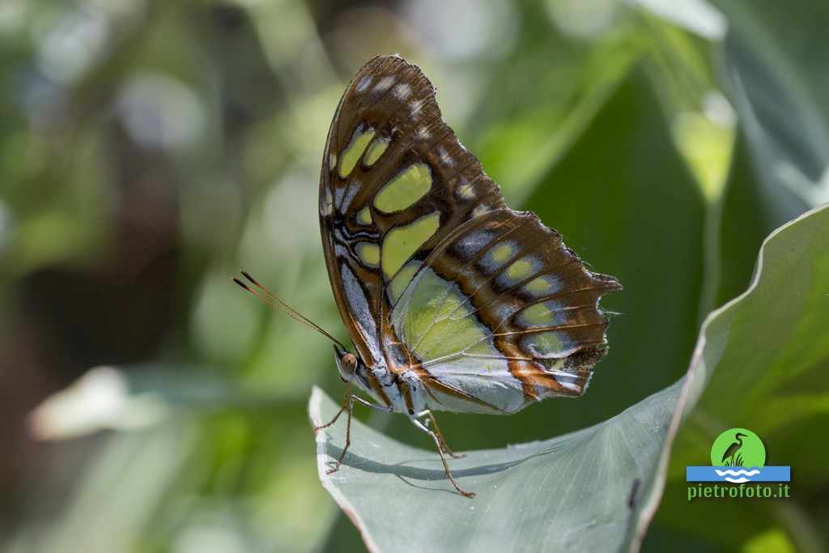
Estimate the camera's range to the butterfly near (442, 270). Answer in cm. About 20.4 centimetres.
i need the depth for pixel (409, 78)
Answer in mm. About 195 millimetres.
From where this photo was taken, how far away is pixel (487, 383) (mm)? About 199 millimetres.
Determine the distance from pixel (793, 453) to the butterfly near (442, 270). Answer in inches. About 2.2 inches.
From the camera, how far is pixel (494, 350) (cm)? About 20.4 centimetres.
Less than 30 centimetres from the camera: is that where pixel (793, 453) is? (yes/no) Yes.
